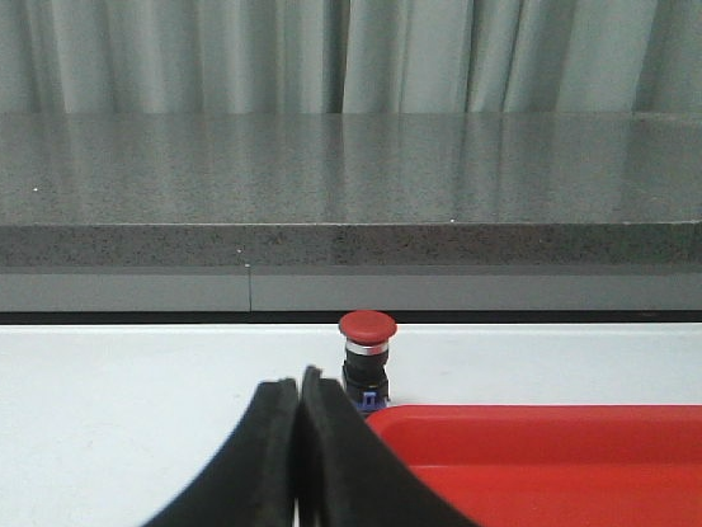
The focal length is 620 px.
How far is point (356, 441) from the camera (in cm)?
9.4
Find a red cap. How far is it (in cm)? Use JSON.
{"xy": [364, 326], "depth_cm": 40.6}
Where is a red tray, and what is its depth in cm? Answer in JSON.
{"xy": [593, 488], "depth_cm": 37.5}
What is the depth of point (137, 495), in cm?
37.5
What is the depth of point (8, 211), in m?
0.578
